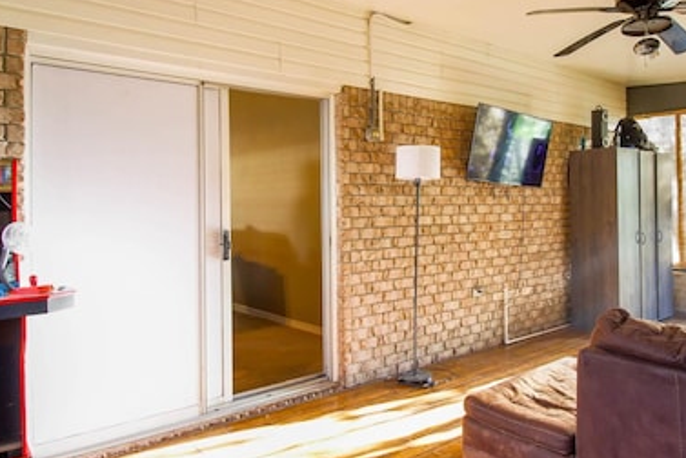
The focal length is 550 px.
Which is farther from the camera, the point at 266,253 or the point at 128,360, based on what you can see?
the point at 266,253

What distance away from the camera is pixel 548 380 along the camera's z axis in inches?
118

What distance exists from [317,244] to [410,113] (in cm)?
180

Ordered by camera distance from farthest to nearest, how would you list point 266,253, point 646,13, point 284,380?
point 266,253 > point 284,380 > point 646,13

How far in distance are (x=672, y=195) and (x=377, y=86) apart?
4.30 m

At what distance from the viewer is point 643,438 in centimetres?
200

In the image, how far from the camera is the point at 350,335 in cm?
430

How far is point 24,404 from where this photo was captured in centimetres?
256

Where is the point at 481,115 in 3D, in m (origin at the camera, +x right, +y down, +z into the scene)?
(1.30, -1.06, 5.03)

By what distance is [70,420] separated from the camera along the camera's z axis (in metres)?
3.31

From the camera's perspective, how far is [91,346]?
3.37 meters

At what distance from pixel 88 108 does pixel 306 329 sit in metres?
3.54

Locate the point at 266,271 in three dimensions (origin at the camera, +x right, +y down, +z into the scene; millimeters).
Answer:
(-884, 506, 6808)

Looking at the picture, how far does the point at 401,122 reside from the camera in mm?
4598

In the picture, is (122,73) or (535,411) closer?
(535,411)

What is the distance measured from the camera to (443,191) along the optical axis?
4.93 m

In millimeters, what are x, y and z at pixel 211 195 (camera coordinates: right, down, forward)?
(-852, -228, 3799)

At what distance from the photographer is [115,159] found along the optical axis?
343cm

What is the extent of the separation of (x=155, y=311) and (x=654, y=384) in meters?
2.83

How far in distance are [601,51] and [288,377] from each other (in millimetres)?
4375

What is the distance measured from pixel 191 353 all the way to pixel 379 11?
2.91 metres

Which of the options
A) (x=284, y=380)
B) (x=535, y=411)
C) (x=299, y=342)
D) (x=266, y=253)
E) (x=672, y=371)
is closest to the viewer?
(x=672, y=371)

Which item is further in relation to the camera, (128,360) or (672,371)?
(128,360)
